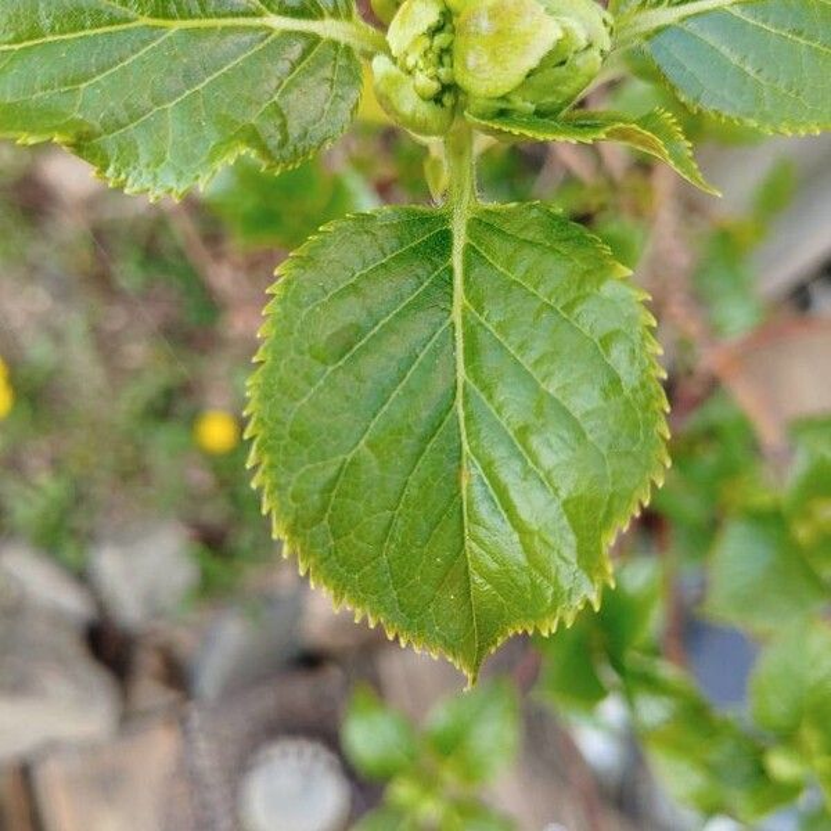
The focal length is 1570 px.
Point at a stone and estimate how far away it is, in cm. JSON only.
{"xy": [144, 575], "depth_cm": 62.8}
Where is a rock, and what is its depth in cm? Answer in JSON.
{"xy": [115, 783], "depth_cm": 65.8}
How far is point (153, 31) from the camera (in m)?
0.29
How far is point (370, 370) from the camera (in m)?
0.29
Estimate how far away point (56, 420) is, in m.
0.62
